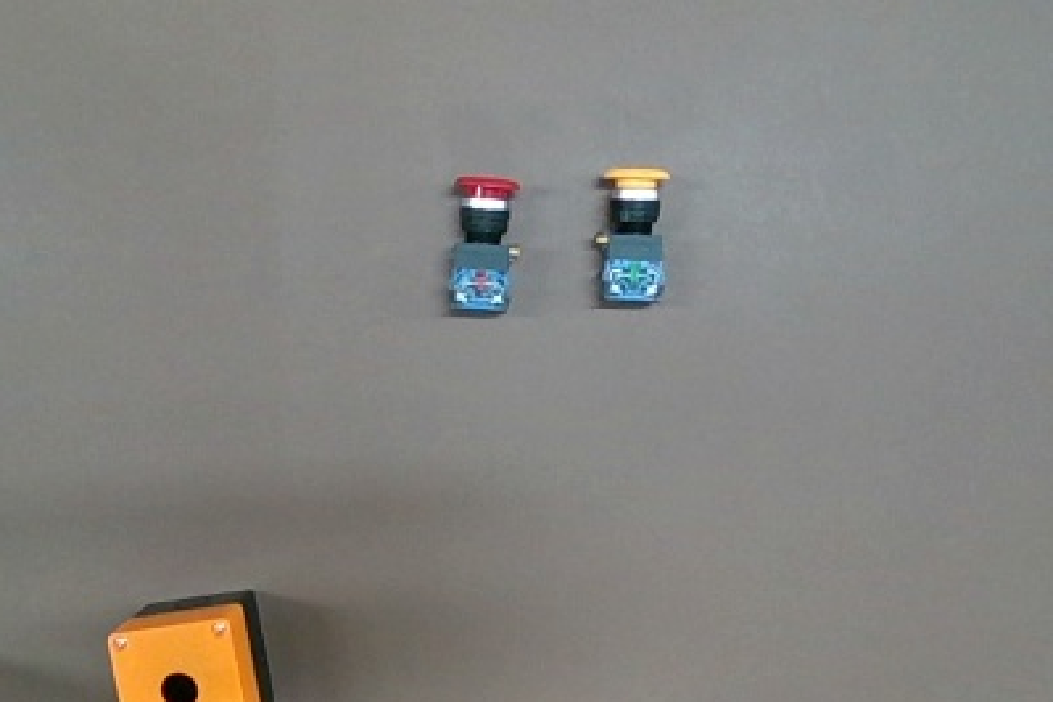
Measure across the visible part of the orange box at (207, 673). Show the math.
Physical size ≈ 8.8 cm
Opposite edges: (117, 689), (268, 664)
Size in pixels = √((268 - 117)² + (689 - 664)²) = 153 px
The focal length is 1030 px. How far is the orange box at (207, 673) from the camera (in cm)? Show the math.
Depth = focal length × physical size / size in pixels = 1030 × 8.8 / 153 = 59.2 cm
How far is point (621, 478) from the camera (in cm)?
63.6
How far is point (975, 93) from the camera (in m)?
0.607
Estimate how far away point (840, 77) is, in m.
0.606
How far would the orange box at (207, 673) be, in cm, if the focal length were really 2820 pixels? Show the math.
Depth = focal length × physical size / size in pixels = 2820 × 8.8 / 153 = 162.2 cm
